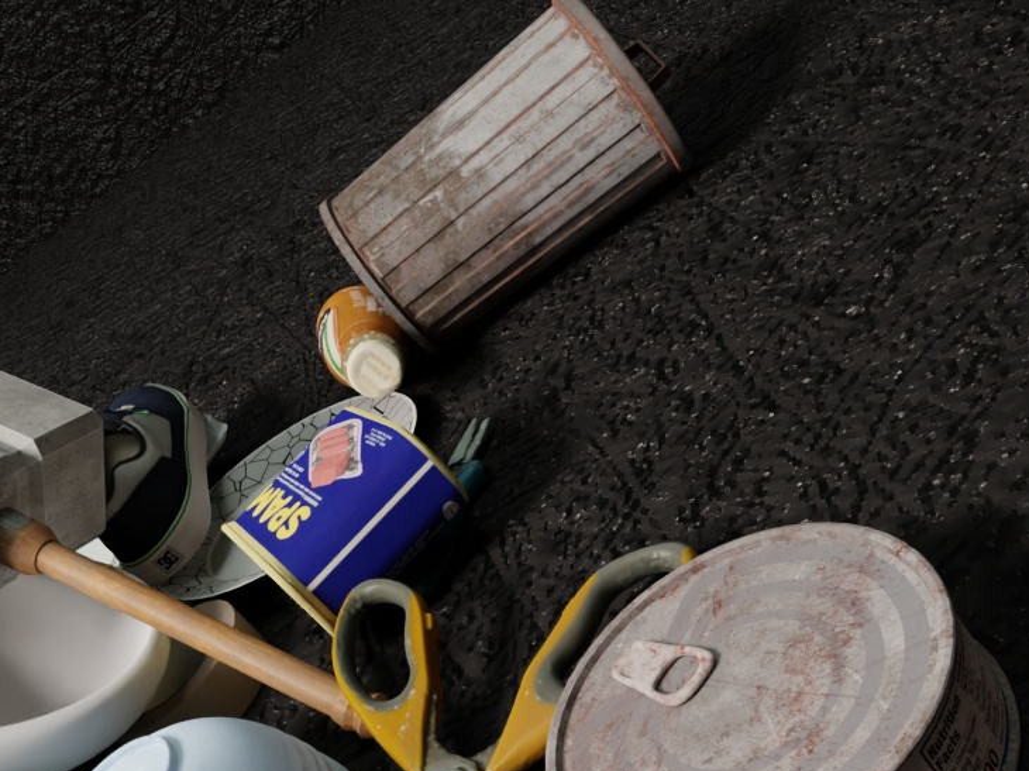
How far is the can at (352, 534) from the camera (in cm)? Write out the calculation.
Edges: (302, 608), (482, 428)
True size ≈ 12.6 cm
Size in the image = √((482 − 302)² + (608 − 428)²) = 255 px
Focal length ≈ 1290 px
Depth = focal length × true size ÷ size in the image = 1290 × 12.6 ÷ 255 = 63.7 cm
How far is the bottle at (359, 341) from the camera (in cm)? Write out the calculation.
Edges: (360, 284), (360, 395)
True size ≈ 7.0 cm
Size in the image = 395 − 284 = 111 px
Depth = focal length × true size ÷ size in the image = 1290 × 7.0 ÷ 111 = 81.4 cm
